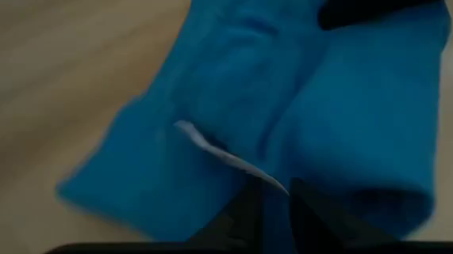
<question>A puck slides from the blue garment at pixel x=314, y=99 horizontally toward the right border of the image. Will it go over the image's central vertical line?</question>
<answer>no</answer>
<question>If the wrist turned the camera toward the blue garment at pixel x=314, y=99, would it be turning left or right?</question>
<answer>right</answer>
